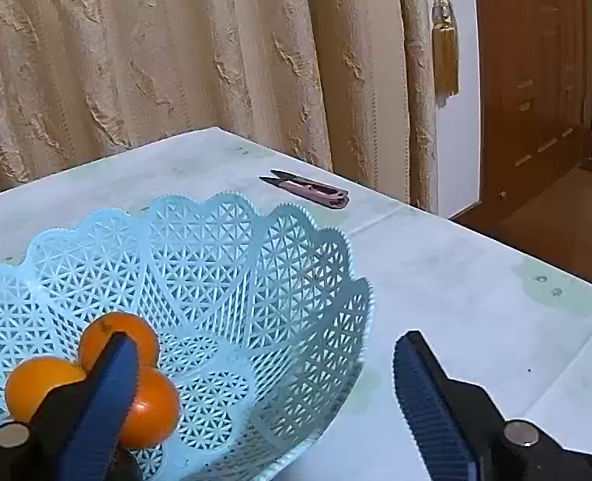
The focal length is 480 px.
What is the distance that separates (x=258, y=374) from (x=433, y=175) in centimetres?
90.8

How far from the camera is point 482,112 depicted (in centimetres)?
138.9

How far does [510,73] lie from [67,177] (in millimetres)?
1446

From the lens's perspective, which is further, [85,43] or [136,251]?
[85,43]

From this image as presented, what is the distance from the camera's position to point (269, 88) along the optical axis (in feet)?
2.730

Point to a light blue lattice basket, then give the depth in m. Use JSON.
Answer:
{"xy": [268, 270], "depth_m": 0.251}

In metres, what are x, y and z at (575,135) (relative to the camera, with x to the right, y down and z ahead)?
(1.289, -0.461, 1.890)

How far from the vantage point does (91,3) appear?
1.818 feet

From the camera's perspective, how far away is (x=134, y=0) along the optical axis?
68.3 cm

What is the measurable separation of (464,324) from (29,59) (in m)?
0.716

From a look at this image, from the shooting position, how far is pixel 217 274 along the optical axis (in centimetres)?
26.6

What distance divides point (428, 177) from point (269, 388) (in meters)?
0.900

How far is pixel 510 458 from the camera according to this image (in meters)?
0.072

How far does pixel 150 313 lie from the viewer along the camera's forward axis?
264mm

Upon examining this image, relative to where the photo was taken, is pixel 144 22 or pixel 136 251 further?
pixel 144 22

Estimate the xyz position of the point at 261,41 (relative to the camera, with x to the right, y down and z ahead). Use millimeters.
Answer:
(-58, -350, 793)

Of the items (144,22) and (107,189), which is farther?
(144,22)

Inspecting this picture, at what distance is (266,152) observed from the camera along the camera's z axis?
486mm
